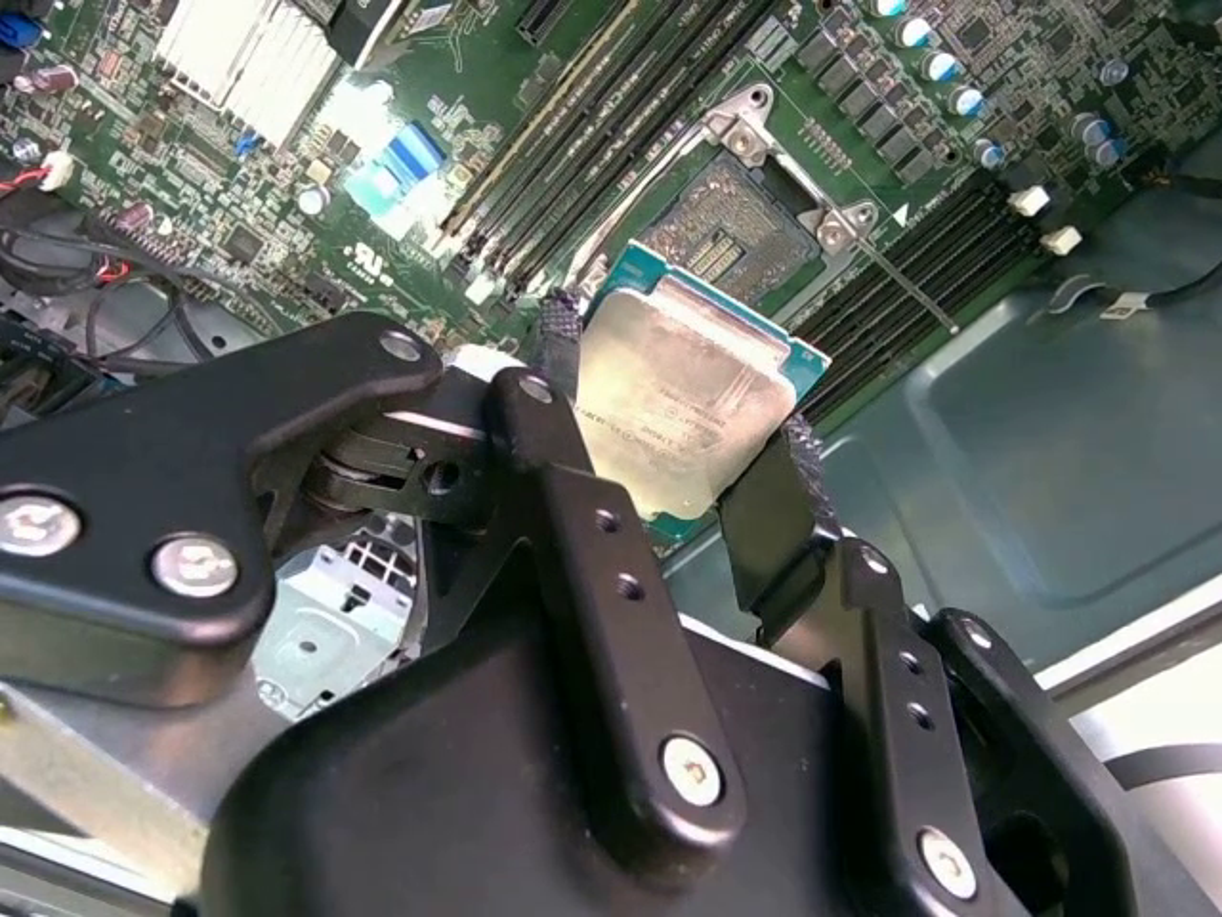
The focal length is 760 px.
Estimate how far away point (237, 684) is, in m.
0.065
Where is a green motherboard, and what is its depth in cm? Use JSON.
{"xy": [558, 119], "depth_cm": 24.8}
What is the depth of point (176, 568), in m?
0.060
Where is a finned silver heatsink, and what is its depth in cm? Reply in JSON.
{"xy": [252, 58], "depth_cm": 23.5}
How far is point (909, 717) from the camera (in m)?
0.083
